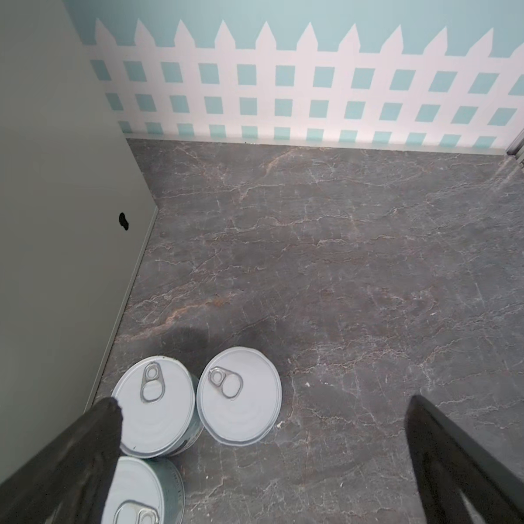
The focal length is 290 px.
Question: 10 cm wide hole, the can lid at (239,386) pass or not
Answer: yes

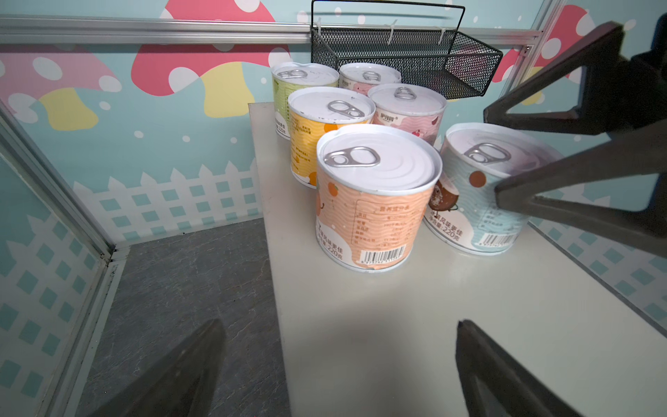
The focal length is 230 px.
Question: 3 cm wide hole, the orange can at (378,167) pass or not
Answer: no

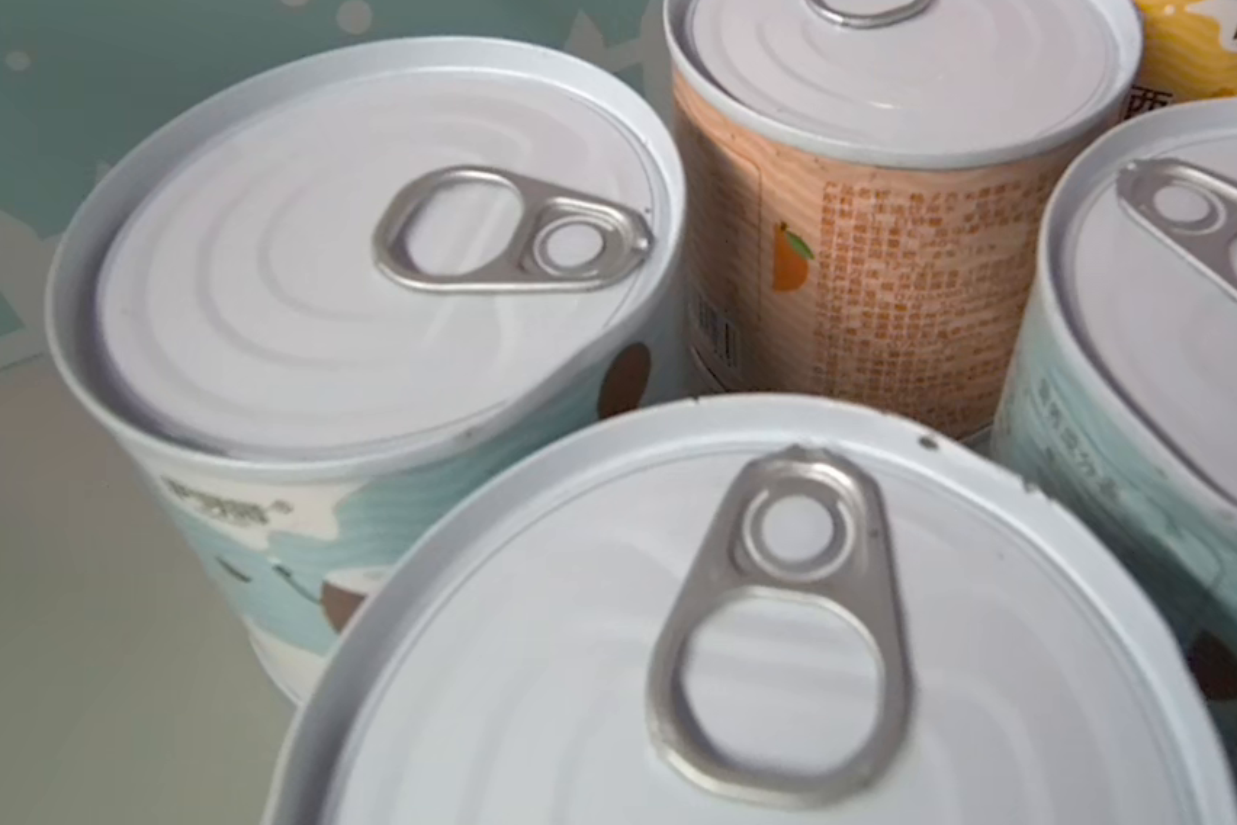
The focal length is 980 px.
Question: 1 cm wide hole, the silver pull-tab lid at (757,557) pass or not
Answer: no

